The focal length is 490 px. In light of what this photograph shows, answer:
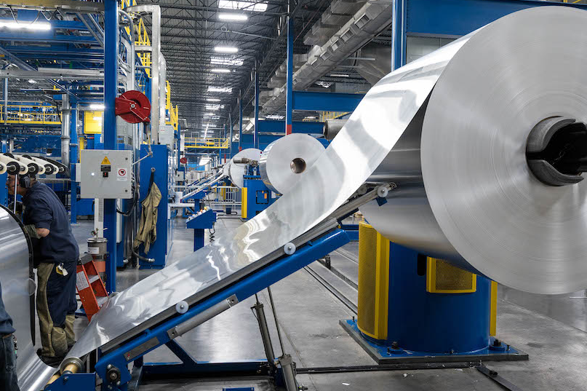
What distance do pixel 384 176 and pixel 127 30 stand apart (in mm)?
7157

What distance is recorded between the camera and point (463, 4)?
244 inches

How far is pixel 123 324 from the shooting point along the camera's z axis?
2.41 metres

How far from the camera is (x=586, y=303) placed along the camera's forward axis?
300 inches

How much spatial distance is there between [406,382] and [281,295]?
11.7 feet

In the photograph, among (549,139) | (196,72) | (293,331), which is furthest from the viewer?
(196,72)

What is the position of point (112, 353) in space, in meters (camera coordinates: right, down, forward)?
(-0.85, 0.74, 2.24)

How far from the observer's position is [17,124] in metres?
19.5

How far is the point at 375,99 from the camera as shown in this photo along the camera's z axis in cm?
282

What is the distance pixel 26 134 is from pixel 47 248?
17.2 m

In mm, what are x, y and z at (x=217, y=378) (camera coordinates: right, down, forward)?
(-684, 1631, 4317)

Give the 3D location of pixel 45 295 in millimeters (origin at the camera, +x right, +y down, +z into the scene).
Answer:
(-2494, 1009, 4800)

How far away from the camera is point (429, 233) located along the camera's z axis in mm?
2225

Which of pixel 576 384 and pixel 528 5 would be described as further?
pixel 528 5

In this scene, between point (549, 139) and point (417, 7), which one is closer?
point (549, 139)

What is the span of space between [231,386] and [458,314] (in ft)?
7.96

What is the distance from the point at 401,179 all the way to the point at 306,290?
6236 millimetres

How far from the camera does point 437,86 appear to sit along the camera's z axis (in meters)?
1.94

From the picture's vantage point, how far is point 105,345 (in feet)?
7.45

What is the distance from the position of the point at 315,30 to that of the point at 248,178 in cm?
449

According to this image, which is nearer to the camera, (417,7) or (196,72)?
(417,7)

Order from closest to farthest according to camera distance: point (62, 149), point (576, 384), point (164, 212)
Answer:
point (576, 384) → point (164, 212) → point (62, 149)

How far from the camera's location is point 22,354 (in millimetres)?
4224
